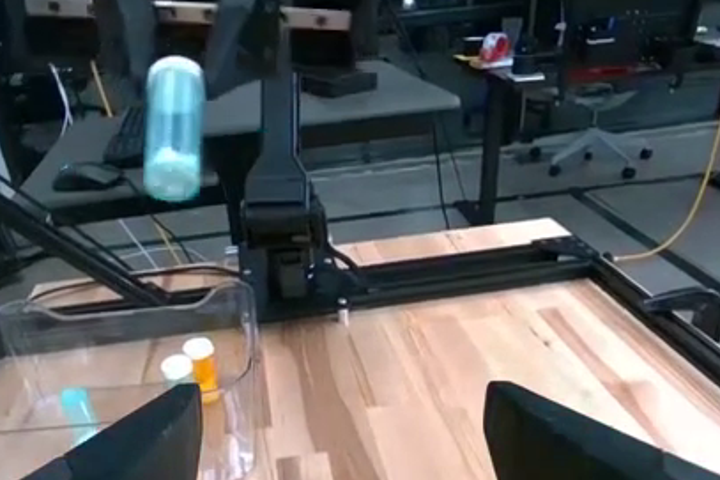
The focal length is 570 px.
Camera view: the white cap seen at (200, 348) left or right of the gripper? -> Left
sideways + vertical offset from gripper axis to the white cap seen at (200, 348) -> 10.2cm to the left, 17.1cm down
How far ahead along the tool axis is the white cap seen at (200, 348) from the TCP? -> 39.5cm
